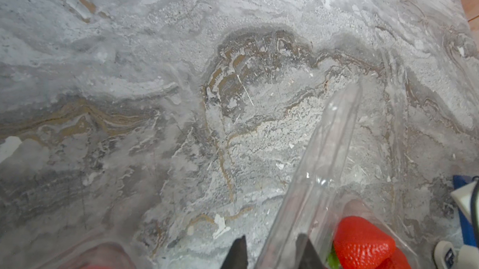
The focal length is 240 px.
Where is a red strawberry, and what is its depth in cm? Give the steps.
Location: (362, 246)
Edge pixels: (344, 268), (375, 225)
Size in pixels = √((375 − 344)² + (268 − 225)²) = 53 px
Physical size ≈ 3.6 cm
Distance = focal length × physical size / size in pixels = 240 × 3.6 / 53 = 16.3 cm
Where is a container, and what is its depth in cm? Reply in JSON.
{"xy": [318, 176], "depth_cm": 20.0}
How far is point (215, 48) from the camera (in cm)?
18.3
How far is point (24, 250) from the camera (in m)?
0.112
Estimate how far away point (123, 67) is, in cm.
15.0
